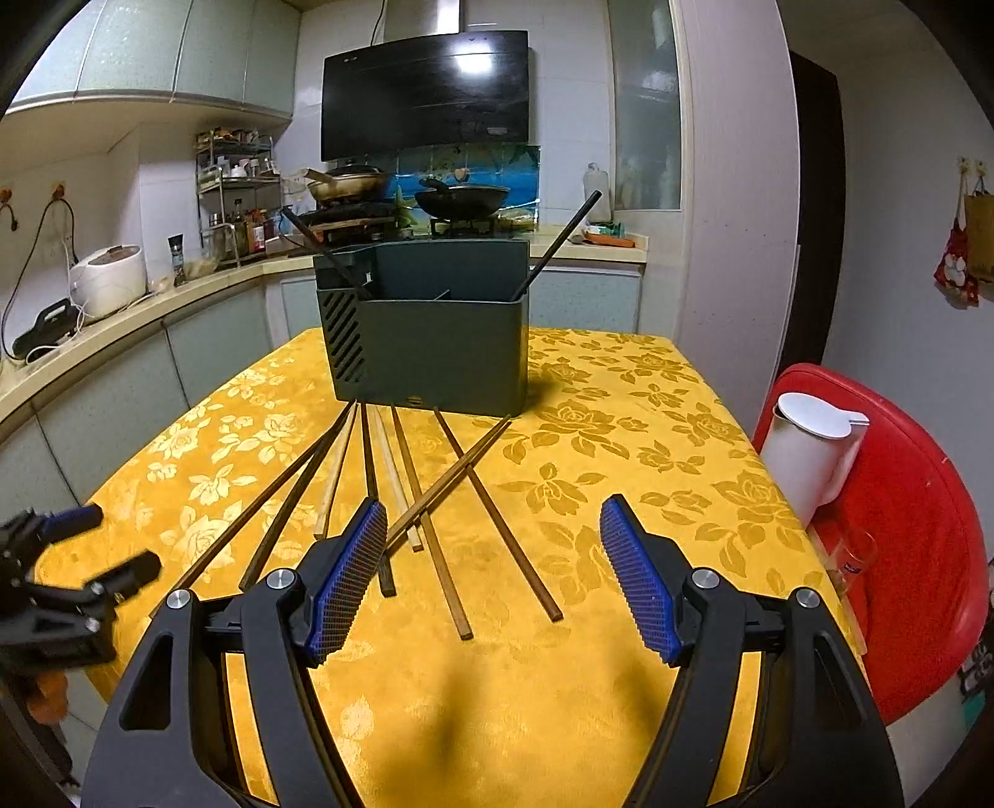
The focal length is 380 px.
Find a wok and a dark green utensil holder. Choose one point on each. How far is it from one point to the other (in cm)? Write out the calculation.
Wok: at (450, 203), depth ~ 106.2 cm
Dark green utensil holder: at (440, 335), depth ~ 34.2 cm
Gap in the image plane ~ 57.3 cm
Depth gap = 106.2 - 34.2 = 72.0 cm
Straight-line distance = sqrt(gap in the image plane**2 + depth gap**2) = sqrt(57.3**2 + 72.0**2) = 92.0 cm
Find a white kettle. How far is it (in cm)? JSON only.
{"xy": [812, 441], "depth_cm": 37.8}
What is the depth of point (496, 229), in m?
1.322
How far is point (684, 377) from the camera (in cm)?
45.1
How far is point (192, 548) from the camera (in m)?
0.202
